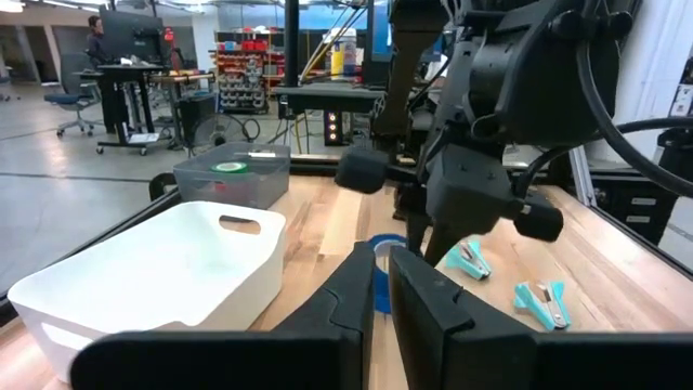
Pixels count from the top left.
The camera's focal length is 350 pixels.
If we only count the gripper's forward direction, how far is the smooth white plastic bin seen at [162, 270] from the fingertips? ~22 cm.
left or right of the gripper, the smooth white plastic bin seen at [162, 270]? Left.
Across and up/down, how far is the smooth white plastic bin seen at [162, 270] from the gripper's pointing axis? Left by 21 cm and down by 14 cm.
